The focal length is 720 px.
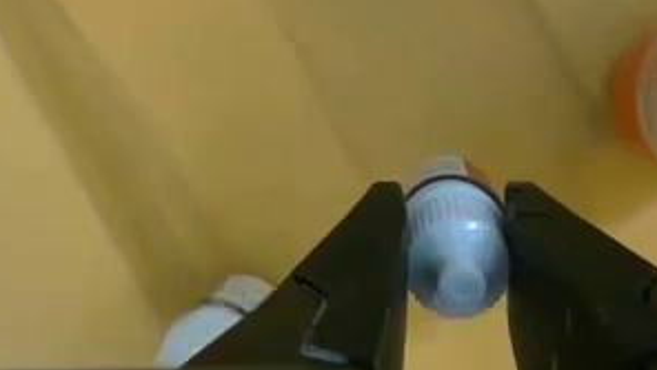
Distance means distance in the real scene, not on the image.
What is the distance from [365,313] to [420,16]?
109 millimetres

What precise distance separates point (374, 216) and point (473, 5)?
0.285ft

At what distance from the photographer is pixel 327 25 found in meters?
0.167

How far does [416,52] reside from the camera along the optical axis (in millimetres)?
165

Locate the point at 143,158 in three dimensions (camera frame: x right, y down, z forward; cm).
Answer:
(-4.4, -0.7, 17.8)

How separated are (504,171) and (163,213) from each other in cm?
8.2

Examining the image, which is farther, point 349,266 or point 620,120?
point 620,120

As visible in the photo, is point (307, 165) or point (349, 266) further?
point (307, 165)

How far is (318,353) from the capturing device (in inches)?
2.45

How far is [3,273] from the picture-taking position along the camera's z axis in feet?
0.611

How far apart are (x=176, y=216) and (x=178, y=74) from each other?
0.034m

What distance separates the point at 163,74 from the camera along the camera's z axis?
0.174m

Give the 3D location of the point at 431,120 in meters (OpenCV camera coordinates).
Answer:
(0.024, -0.015, 0.167)

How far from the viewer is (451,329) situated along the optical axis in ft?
0.569

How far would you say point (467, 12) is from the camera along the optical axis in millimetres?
162

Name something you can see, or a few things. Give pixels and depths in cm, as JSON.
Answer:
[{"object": "small bottle", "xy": [453, 244], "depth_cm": 9.4}]

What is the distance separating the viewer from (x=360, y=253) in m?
0.082

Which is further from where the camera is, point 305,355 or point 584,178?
point 584,178
